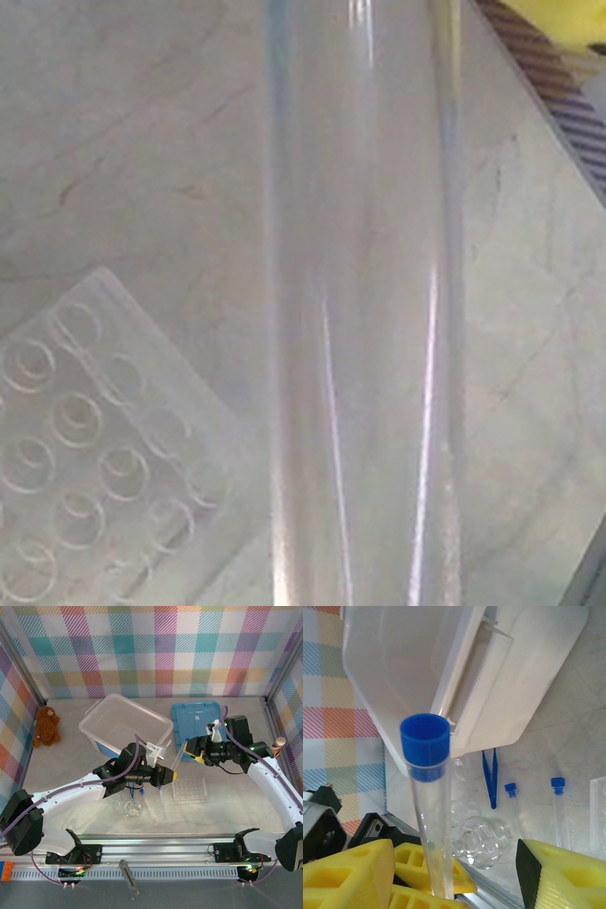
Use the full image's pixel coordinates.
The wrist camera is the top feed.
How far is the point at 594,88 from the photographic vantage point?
2.046 feet

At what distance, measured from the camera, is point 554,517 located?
1.385 ft

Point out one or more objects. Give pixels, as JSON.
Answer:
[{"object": "clear test tube", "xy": [360, 265]}]

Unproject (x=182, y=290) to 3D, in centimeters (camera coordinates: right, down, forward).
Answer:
(-4.1, -0.4, 34.5)

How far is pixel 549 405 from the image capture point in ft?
1.486

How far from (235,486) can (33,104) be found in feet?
0.468

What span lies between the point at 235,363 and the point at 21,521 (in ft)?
0.323

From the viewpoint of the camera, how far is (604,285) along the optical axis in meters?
0.525

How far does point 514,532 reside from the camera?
402 mm

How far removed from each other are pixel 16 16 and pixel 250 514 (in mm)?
186

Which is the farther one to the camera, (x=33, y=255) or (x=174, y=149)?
(x=174, y=149)

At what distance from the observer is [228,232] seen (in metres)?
0.369

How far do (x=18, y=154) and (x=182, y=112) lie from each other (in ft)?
0.242

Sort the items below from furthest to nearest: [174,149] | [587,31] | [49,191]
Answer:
1. [174,149]
2. [49,191]
3. [587,31]

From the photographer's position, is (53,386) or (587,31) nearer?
(587,31)

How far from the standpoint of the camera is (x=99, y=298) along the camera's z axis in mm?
320

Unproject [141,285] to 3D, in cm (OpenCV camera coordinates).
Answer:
(-5.3, -0.5, 33.5)

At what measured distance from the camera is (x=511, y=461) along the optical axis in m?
0.419
